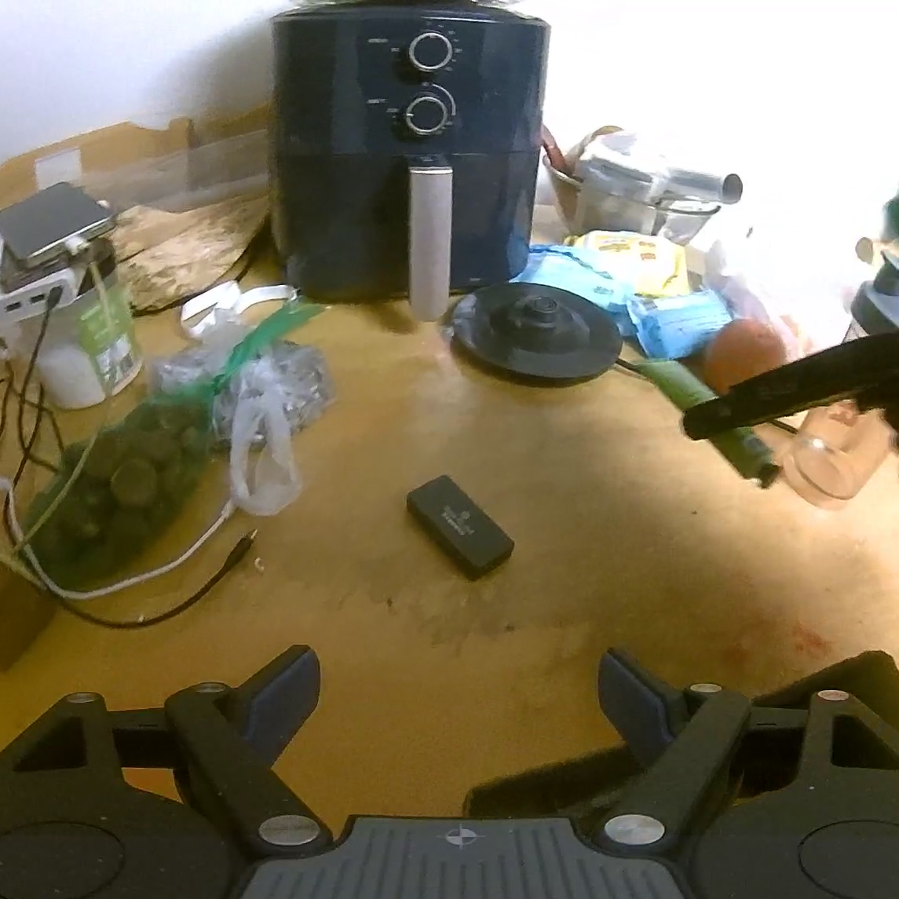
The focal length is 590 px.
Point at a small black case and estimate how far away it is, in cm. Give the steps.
Position in the image: (459, 527)
Opposite edges: (437, 547), (478, 506)
Size in the image = sqrt((478 - 437)**2 + (547 - 506)**2) = 58 px
Actual size ~ 3.7 cm
Distance from the camera = focal length * actual size / size in the image = 590 * 3.7 / 58 = 37.6 cm
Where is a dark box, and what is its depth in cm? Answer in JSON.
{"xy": [865, 684], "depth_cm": 25.7}
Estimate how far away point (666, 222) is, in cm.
57.3
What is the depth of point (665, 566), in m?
0.369
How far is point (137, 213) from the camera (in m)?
0.563
